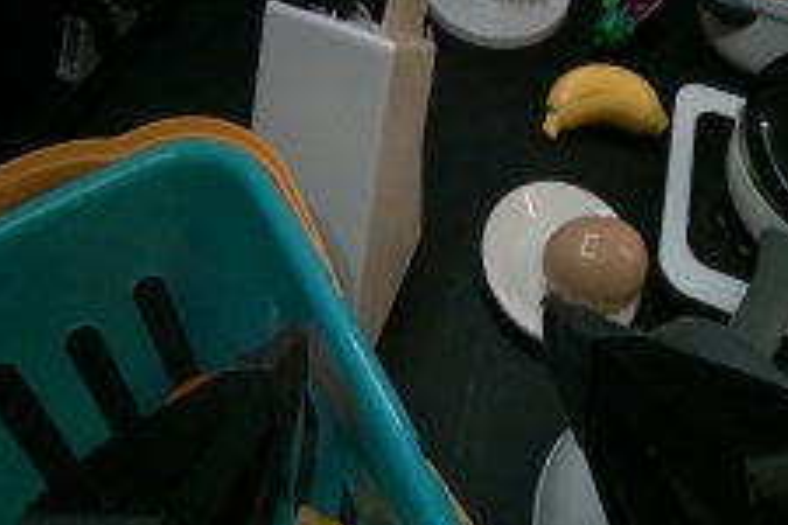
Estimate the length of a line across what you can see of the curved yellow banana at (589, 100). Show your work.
Real span: about 8.2 cm
Opposite edges: (547, 102), (655, 98)
Span in the image = sqrt((655 - 547)^2 + (102 - 98)^2) = 108 px
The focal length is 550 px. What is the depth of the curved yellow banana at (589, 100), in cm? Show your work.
Depth = focal length * real span / span in the image = 550 * 8.2 / 108 = 41.8 cm
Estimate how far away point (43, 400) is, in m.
0.246
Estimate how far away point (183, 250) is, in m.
0.245
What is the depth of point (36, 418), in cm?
24.7
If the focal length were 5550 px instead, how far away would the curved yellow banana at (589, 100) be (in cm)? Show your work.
Depth = focal length * real span / span in the image = 5550 * 8.2 / 108 = 421.4 cm
